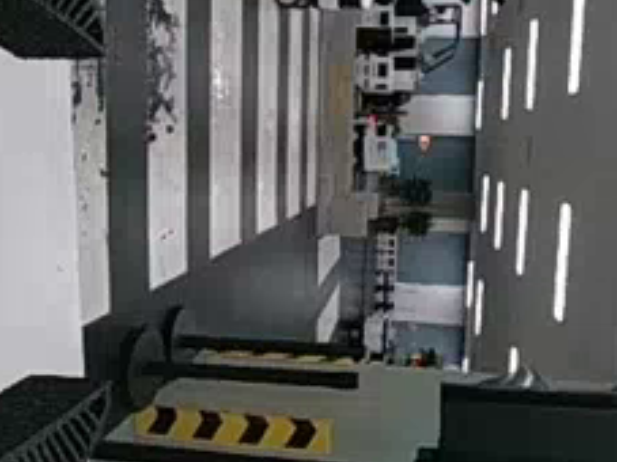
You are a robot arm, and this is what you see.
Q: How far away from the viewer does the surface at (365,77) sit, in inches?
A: ~350 in.
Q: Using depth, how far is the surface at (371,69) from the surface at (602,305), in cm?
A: ~522 cm.
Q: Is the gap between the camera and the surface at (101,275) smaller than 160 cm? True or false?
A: False.
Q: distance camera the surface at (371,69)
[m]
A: ~8.78 m.
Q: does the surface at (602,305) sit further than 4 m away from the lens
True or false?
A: True.
